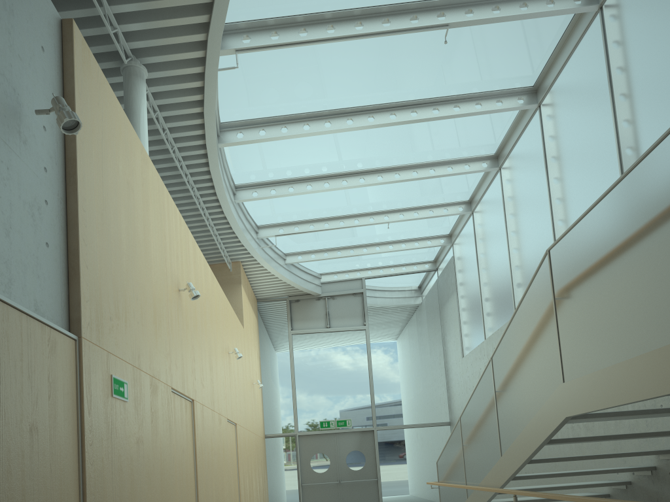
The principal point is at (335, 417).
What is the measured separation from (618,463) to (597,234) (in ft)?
11.9

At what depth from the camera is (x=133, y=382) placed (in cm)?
419

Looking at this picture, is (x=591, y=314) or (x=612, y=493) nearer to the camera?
(x=591, y=314)

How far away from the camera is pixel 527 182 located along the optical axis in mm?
8325

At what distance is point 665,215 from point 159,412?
12.8 ft

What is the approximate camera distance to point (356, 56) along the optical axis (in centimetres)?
656

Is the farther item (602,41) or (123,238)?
(602,41)

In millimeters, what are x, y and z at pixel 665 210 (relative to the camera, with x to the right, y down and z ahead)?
(1630, -1023, 2744)

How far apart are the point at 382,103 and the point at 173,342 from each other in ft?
15.3

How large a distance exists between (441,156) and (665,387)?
25.0 ft

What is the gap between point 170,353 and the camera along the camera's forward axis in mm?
5340

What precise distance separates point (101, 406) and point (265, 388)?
10603 millimetres

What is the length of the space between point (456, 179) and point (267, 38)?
511 cm

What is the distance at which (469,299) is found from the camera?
11774mm

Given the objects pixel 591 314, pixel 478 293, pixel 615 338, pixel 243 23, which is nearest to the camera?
pixel 615 338

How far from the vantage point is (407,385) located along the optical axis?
1421cm

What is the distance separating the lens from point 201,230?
32.0 ft

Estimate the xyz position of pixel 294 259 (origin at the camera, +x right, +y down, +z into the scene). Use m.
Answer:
(-0.93, -3.61, 12.70)

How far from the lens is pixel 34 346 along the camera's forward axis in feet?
9.21

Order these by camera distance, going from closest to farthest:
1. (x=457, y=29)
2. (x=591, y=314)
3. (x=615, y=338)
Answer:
(x=615, y=338) < (x=591, y=314) < (x=457, y=29)

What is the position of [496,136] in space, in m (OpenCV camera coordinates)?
(2.56, -4.45, 8.81)

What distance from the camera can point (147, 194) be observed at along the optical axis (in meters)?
4.93

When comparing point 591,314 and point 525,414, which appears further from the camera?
point 525,414
